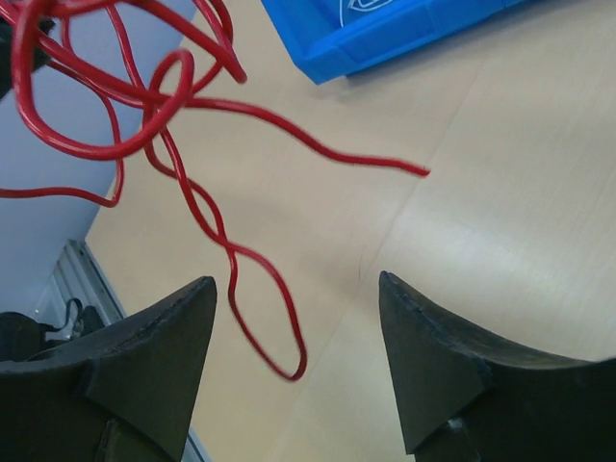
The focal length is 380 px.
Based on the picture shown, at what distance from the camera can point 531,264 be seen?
0.704ft

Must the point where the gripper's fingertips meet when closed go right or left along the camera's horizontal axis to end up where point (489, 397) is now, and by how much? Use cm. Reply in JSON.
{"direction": "right", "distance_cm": 3.2}

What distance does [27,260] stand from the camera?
25.66 inches

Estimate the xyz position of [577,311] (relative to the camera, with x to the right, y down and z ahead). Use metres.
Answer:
(0.139, 0.040, 0.196)

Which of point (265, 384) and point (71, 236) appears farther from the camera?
point (71, 236)

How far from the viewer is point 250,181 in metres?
0.396

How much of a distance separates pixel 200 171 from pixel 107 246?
0.754 feet

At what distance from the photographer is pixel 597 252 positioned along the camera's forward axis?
197 millimetres

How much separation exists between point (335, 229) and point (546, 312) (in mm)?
158

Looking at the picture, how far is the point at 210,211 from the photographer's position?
0.427 metres

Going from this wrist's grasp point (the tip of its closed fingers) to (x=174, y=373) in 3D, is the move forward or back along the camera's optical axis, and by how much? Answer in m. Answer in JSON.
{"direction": "back", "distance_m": 0.047}

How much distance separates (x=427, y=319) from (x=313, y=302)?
213mm

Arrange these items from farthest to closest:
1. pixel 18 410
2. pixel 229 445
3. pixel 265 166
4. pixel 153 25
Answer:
1. pixel 153 25
2. pixel 265 166
3. pixel 229 445
4. pixel 18 410

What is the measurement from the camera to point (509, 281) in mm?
220

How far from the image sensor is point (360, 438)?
25.1 centimetres

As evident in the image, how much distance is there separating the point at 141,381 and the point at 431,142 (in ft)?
0.819

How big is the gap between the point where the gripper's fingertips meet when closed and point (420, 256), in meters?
0.135

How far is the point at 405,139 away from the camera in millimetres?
290

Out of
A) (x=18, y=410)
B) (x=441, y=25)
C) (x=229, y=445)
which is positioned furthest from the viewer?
(x=229, y=445)

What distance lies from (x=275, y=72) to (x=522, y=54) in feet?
0.831

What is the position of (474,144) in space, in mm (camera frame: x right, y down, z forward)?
(110, -60, 255)

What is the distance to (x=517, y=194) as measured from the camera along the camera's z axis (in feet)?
0.752

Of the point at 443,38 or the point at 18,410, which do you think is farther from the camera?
the point at 443,38

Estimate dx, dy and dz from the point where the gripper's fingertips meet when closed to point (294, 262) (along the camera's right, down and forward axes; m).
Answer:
(-0.008, 0.006, 0.180)

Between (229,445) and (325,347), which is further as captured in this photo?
(229,445)

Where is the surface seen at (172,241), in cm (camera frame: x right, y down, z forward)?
(-16.7, 0.9, 46.1)

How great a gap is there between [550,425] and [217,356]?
0.345 m
